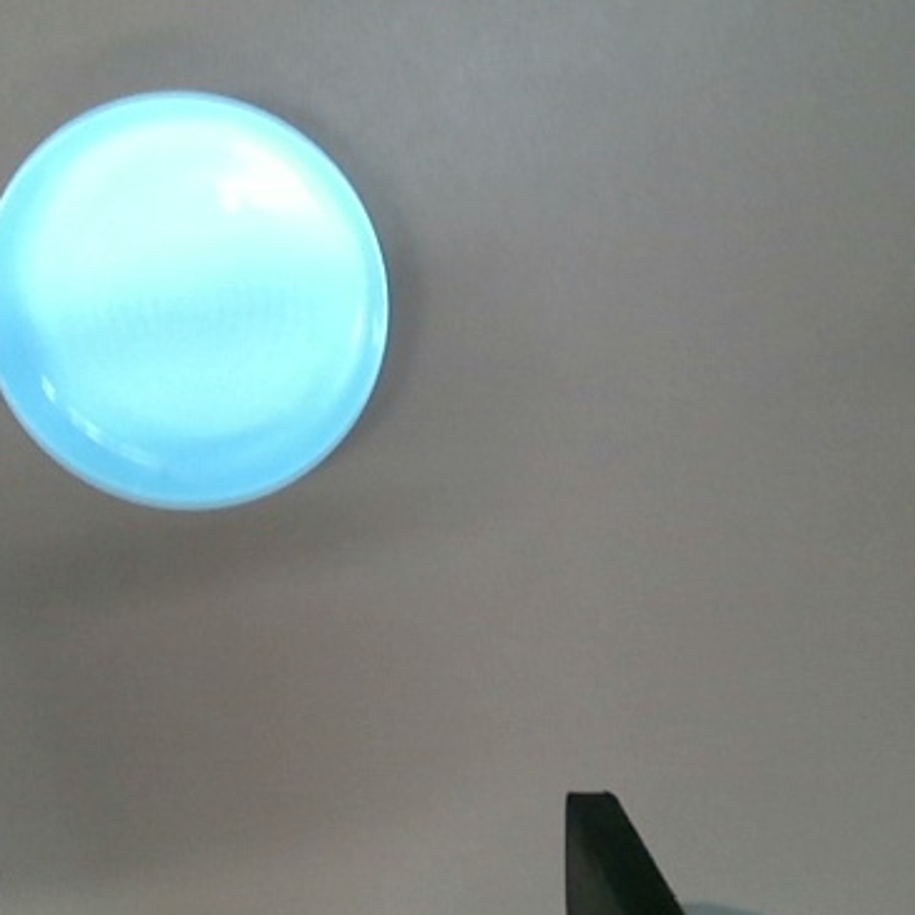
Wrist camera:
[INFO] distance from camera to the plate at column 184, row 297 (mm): 457
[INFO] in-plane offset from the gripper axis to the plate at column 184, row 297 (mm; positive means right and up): (-61, 101)
